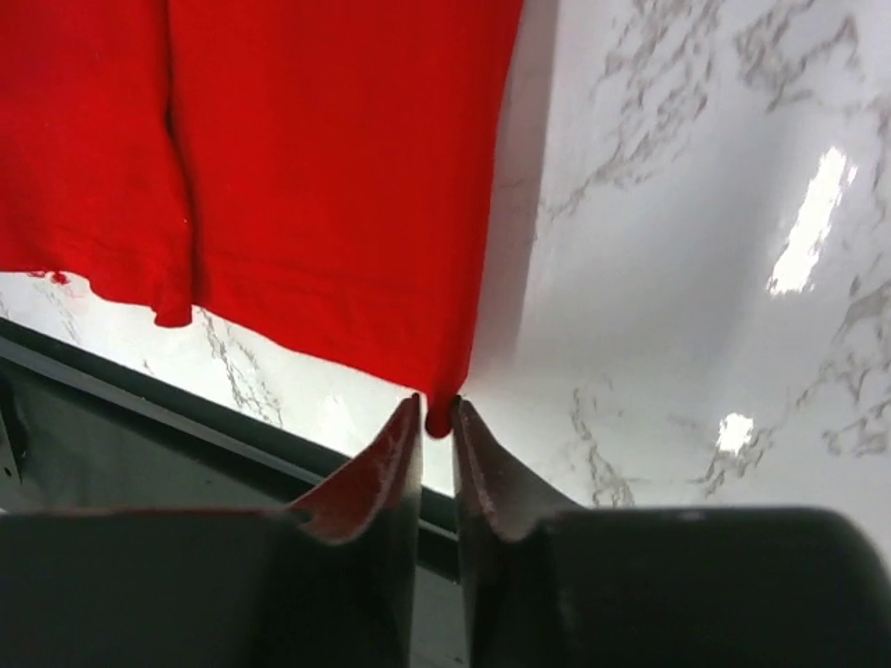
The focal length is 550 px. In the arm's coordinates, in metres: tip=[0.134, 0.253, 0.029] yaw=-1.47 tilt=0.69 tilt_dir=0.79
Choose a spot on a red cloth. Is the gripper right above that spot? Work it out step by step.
Red cloth: at (336, 121)
Going straight down, the gripper lands at: (457, 391)
Gap right in the image ≈ -0.038 m
Gap up in the image ≈ 0.074 m
Image right, in the arm's axes = (cos(yaw), sin(yaw)) = (cos(-1.47), sin(-1.47)) = (0.101, -0.995)
Image up, in the arm's axes = (-sin(yaw), cos(yaw)) = (0.995, 0.101)
Move = gap right * image right + gap up * image up = -0.038 * (0.101, -0.995) + 0.074 * (0.995, 0.101) = (0.070, 0.045) m
Target = tip + move = (0.134, 0.253) + (0.070, 0.045) = (0.204, 0.298) m
Length of the move = sqrt(0.070^2 + 0.045^2) = 0.083 m
Lined up (within 0.02 m)? 0.083 >= 0.02, so no
